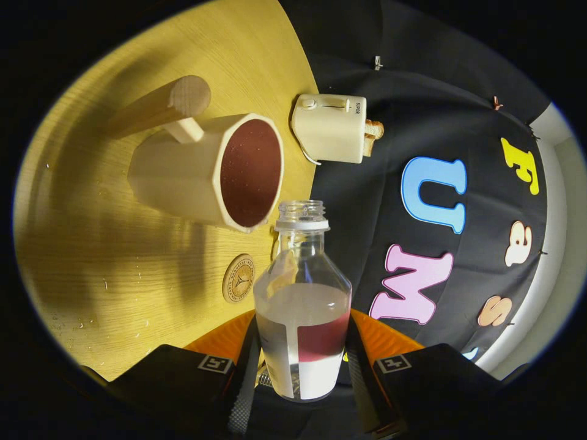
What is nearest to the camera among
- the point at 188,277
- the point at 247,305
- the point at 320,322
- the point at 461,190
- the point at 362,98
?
the point at 320,322

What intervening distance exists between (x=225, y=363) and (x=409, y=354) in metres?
0.083

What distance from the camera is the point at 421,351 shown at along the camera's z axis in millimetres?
58

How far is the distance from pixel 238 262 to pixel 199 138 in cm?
21.0

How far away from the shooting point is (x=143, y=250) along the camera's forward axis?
0.459 ft

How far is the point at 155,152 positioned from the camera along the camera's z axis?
0.360ft

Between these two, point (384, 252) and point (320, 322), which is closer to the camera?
point (320, 322)

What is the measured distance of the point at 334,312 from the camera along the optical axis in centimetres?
9.4

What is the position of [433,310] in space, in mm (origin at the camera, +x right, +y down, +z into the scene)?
(560, 416, 585)

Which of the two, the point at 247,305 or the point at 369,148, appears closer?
the point at 247,305

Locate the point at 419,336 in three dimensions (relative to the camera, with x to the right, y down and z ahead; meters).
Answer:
(0.528, 0.569, 0.587)

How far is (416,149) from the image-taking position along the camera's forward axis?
66.0 centimetres

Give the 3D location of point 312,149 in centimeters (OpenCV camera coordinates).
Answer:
(4.5, -20.6, 47.9)

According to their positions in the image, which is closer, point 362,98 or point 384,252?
point 362,98

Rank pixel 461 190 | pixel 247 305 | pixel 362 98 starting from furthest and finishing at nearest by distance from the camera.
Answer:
pixel 461 190
pixel 362 98
pixel 247 305

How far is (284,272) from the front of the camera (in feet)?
0.342

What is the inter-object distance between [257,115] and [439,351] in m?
0.182

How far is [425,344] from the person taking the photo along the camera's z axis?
0.572 m

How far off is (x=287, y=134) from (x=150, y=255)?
1.222 feet

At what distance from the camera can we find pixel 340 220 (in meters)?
0.723

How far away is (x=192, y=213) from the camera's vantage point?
0.109 metres

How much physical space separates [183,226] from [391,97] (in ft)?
3.362

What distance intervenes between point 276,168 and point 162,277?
0.157 metres
